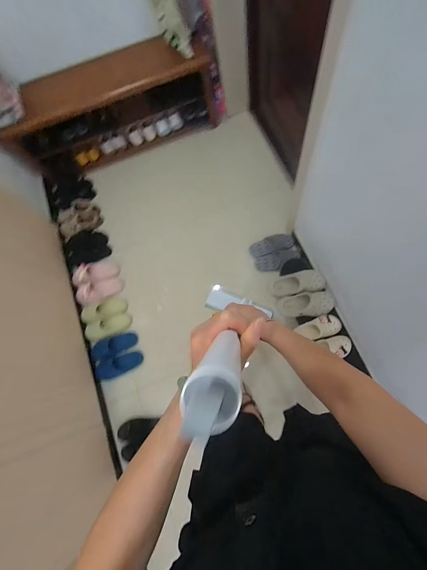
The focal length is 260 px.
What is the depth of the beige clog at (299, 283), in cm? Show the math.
Edges: (272, 287), (324, 278)
True size ≈ 26.1 cm
Size in pixels = sqrt((324 - 272)^2 + (287 - 278)^2) = 53 px
Distance from the camera = focal length * true size / size in pixels = 260 * 26.1 / 53 = 128.0 cm
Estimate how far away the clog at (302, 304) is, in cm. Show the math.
Edges: (278, 307), (334, 303)
True size ≈ 27.3 cm
Size in pixels = sqrt((334 - 278)^2 + (307 - 303)^2) = 56 px
Distance from the camera = focal length * true size / size in pixels = 260 * 27.3 / 56 = 126.8 cm
